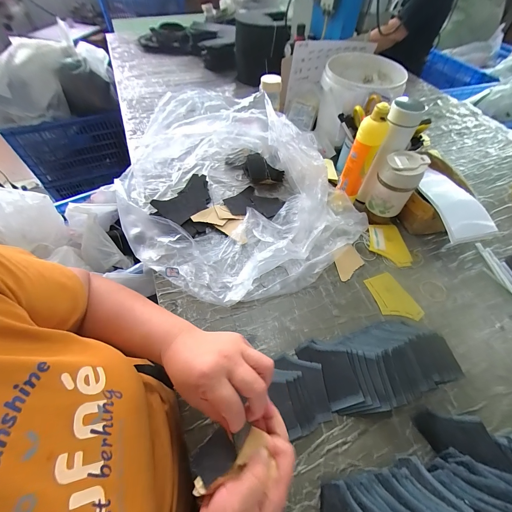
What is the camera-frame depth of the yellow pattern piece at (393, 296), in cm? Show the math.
Edges: (375, 276), (417, 321)
True span across the line of sight ≈ 12.3 cm
Span in the image = sqrt((417 - 375)^2 + (321 - 276)^2) = 62 px
Focal length ≈ 250 px
Distance from the camera = focal length * true span / span in the image = 250 * 12.3 / 62 = 49.6 cm
